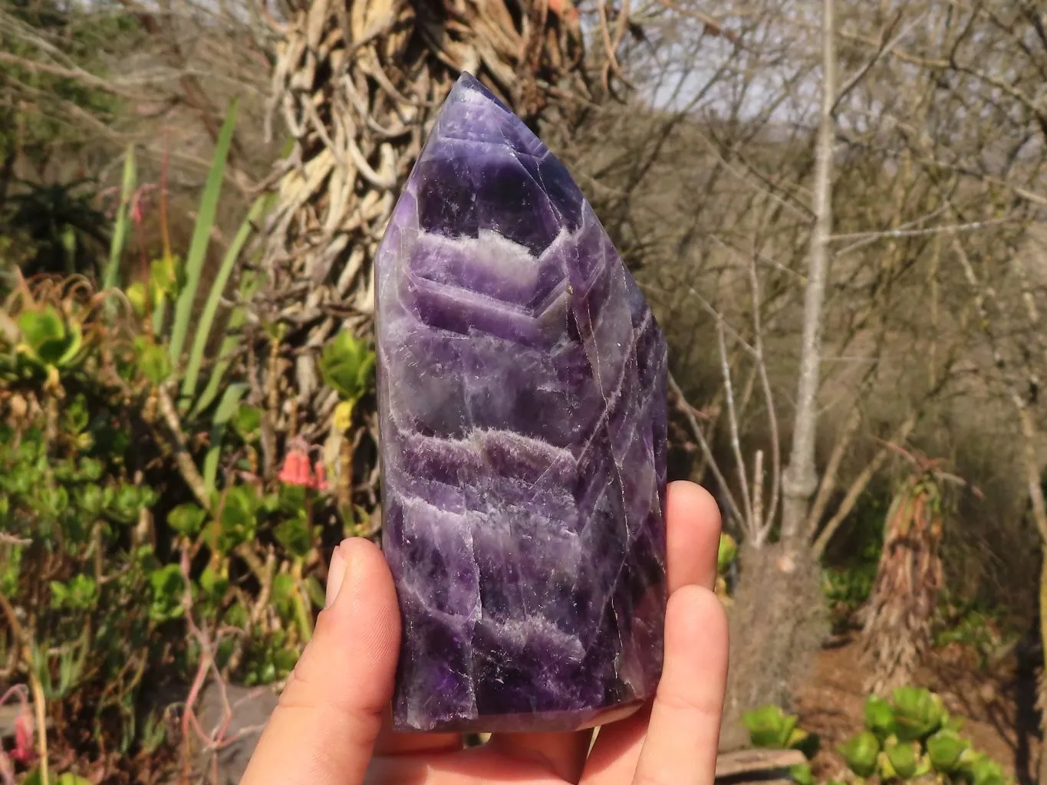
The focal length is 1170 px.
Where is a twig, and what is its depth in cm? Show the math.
Location: (705, 448)
Edge pixels: (669, 374), (739, 521)
Apparent size = sqrt((739 - 669)^2 + (521 - 374)^2) = 163 px
Actual size ≈ 30.3 cm
Distance = focal length * actual size / apparent size = 1170 * 30.3 / 163 = 217.5 cm
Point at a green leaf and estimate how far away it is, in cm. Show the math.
Location: (201, 235)
Edge pixels: (172, 363), (235, 100)
Apparent size = sqrt((235 - 172)^2 + (363 - 100)^2) = 270 px
Actual size ≈ 41.2 cm
Distance = focal length * actual size / apparent size = 1170 * 41.2 / 270 = 178.5 cm
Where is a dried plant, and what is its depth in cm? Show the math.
Location: (906, 578)
Edge pixels: (885, 693), (929, 461)
Apparent size = sqrt((929 - 885)^2 + (693 - 461)^2) = 236 px
Actual size ≈ 52.8 cm
Distance = focal length * actual size / apparent size = 1170 * 52.8 / 236 = 261.8 cm
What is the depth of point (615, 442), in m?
1.136
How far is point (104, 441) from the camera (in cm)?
163.6
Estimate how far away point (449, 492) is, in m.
1.120
